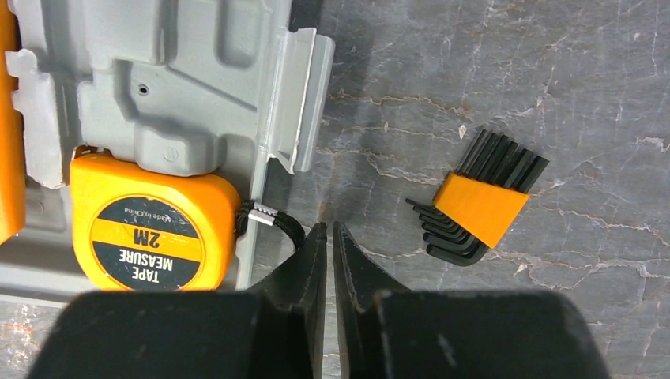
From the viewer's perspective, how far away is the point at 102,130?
0.121 meters

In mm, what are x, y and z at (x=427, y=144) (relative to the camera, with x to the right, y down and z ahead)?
(40, -20, 145)

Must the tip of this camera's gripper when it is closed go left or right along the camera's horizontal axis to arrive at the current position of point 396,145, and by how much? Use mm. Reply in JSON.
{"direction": "right", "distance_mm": 28}

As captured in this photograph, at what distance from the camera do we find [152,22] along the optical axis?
0.110 metres

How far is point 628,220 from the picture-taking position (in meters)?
0.161

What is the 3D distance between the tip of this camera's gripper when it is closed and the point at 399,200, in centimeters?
3.4

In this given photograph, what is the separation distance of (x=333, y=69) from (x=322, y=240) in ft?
0.217

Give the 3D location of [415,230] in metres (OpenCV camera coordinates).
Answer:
(0.038, 0.018, 0.159)

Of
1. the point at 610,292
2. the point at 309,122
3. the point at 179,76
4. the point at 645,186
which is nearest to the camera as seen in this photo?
the point at 309,122

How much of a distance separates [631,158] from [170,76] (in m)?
0.195

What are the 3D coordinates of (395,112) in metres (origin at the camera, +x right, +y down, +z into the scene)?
(0.025, -0.032, 0.140)

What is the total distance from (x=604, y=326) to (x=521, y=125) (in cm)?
12.9

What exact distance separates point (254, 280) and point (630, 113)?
182mm

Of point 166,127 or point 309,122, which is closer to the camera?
point 309,122

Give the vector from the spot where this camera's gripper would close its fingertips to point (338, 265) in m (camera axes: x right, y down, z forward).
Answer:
(0.003, 0.004, -0.054)

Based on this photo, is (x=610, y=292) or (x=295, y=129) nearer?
(x=295, y=129)

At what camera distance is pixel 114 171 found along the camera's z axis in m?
0.119

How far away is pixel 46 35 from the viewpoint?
0.111 metres

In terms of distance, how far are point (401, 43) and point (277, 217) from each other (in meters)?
0.083

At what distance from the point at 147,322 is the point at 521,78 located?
151mm

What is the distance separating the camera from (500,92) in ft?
0.453

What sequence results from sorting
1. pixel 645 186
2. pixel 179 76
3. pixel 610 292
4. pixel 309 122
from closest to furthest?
pixel 309 122
pixel 179 76
pixel 645 186
pixel 610 292

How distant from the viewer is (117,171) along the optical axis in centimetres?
11.9

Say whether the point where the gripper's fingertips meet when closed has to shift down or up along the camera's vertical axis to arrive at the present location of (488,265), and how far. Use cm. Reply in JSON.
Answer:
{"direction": "down", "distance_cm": 2.0}

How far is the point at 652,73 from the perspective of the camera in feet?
0.451

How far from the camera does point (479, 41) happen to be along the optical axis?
0.131 meters

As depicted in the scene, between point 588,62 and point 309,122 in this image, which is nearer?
point 309,122
